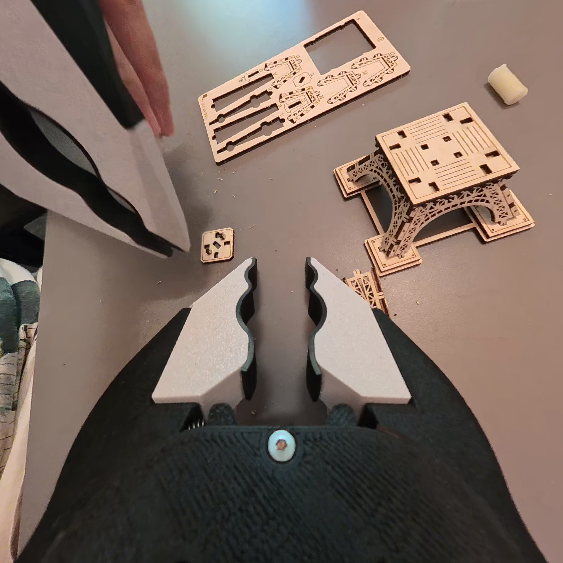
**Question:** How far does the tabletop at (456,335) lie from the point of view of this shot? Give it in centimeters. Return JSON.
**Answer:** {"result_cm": 12.4}

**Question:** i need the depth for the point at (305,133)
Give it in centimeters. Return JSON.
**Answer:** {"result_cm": 18.7}

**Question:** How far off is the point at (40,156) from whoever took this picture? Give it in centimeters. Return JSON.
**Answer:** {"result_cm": 9.3}

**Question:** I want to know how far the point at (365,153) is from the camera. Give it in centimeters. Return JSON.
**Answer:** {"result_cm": 16.9}

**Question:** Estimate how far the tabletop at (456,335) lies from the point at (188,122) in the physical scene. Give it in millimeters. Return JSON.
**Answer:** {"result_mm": 275}

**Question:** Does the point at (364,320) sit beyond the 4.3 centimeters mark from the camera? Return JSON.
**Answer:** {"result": true}

